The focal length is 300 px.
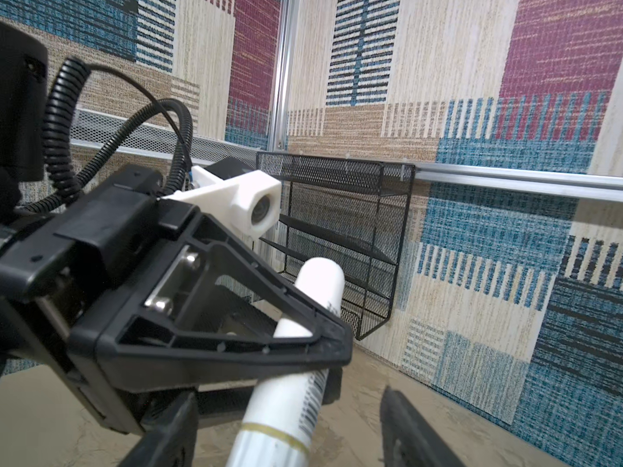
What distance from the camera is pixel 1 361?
10.0cm

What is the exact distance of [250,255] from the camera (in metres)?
0.12

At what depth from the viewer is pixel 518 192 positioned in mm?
520

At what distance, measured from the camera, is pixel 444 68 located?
0.57 m

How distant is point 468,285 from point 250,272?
1.827 feet

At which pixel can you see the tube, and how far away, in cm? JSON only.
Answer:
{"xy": [285, 420], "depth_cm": 9.2}

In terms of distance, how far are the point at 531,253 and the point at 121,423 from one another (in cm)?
59.4

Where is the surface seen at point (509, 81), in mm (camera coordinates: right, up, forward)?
(318, 230, 514)

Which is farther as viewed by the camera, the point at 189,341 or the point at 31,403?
the point at 31,403

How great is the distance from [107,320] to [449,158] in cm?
60.5

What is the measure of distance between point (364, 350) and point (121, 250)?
67.4 centimetres

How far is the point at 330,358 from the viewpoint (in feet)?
0.34

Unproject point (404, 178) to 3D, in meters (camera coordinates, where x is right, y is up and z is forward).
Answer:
(0.174, 0.097, 0.581)

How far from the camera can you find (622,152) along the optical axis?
1.454 ft

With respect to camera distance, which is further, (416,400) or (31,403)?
(416,400)

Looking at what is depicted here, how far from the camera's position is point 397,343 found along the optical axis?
65.2 cm

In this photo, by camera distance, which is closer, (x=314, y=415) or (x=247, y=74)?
(x=314, y=415)

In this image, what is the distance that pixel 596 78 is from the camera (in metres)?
0.45
